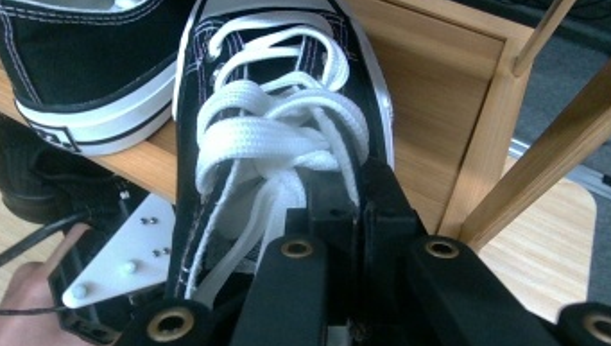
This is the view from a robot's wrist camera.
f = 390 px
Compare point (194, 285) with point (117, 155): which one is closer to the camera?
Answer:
point (194, 285)
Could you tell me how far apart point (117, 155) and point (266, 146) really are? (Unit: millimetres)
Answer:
130
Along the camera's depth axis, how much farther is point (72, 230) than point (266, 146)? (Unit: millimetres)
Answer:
187
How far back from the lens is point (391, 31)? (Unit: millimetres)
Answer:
265
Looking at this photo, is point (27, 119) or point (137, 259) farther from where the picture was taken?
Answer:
point (137, 259)
